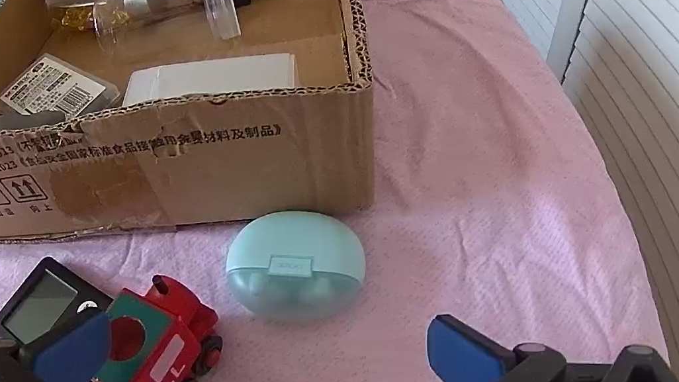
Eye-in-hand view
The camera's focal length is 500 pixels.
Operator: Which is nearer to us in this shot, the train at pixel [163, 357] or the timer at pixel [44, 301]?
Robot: The train.
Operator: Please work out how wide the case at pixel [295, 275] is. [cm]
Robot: Around 5.9 cm.
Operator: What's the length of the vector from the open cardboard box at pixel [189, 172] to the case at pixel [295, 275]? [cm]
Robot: Around 6.2 cm.
